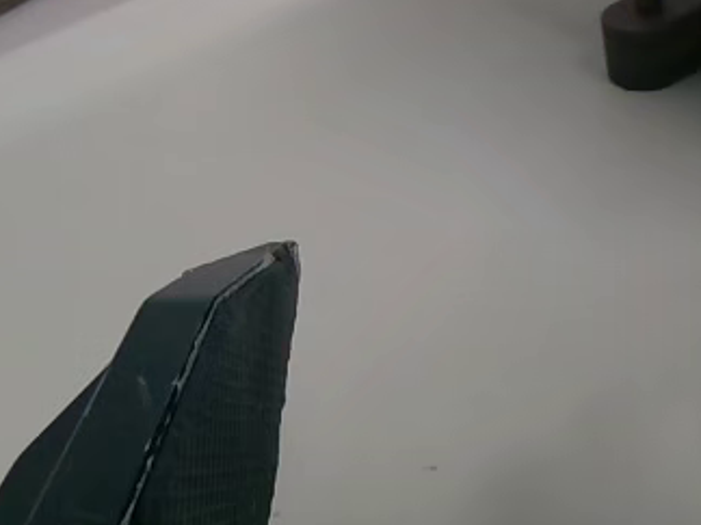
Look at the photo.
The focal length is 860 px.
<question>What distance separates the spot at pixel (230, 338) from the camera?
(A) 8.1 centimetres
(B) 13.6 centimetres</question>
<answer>A</answer>
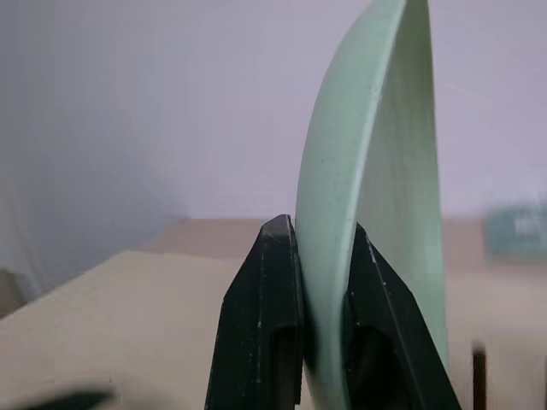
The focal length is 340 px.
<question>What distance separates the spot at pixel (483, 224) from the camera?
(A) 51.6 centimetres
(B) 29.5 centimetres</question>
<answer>A</answer>
